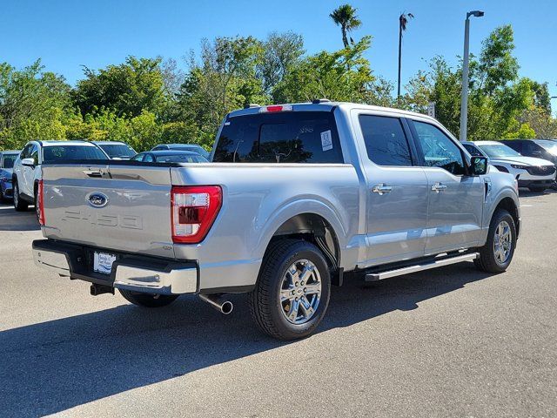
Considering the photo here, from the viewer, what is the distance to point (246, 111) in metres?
6.03

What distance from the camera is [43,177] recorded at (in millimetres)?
5008

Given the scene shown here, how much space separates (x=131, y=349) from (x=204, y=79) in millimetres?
27791

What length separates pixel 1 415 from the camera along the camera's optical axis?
343cm

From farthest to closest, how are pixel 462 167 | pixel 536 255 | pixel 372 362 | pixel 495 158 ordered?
1. pixel 495 158
2. pixel 536 255
3. pixel 462 167
4. pixel 372 362

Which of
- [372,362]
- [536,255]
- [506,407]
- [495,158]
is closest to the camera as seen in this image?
[506,407]

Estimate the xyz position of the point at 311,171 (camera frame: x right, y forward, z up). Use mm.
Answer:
(270, 4805, 313)

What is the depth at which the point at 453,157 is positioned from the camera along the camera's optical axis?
21.5 feet

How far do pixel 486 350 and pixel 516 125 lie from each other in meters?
33.0

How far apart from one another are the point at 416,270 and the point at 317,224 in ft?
4.49

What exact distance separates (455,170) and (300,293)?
9.05ft

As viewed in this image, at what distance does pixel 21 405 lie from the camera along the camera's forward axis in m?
3.56

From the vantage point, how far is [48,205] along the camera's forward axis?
4938 millimetres

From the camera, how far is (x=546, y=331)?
5.02m

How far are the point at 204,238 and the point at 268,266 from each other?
2.28 feet

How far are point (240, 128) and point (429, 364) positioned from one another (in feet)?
10.1

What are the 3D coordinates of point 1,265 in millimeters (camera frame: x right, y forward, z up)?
(-3766, 7891, -763)

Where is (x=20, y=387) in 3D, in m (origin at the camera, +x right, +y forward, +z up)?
(-1.69, 3.81, -1.17)

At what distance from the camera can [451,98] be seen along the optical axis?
2898 centimetres

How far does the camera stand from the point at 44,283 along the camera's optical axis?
6773mm

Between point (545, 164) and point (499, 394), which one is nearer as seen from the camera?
point (499, 394)

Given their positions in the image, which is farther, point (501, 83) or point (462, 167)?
point (501, 83)

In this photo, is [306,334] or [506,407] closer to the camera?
[506,407]
